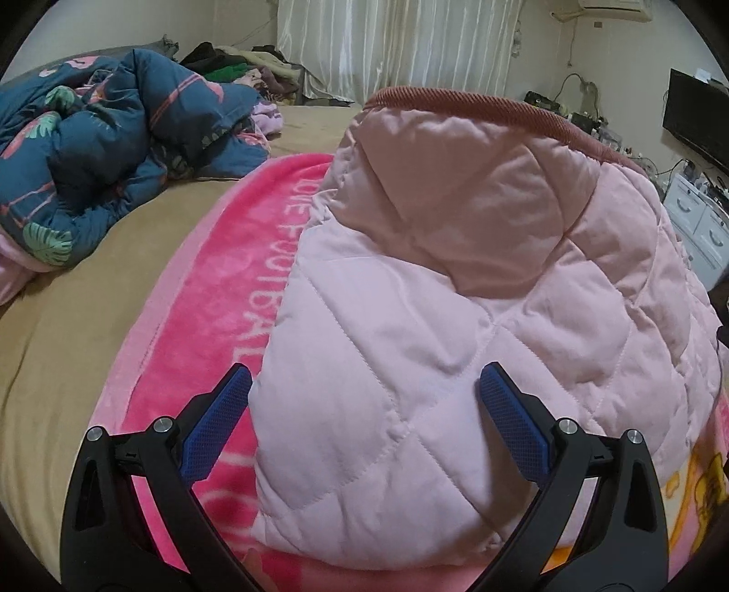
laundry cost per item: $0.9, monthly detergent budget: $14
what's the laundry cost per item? The laundry cost is $0.9 per item.
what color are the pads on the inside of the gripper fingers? blue
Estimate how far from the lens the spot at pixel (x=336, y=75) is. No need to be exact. 191 cm
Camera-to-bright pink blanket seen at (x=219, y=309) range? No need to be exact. 24 cm
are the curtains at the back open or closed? closed
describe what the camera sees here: A two-fingered gripper is in front of a pale pink quilted item with a ribbed brown edge on a bed, with a bright pink blanket under it and a bunched-up dark blue patterned quilt to the left.
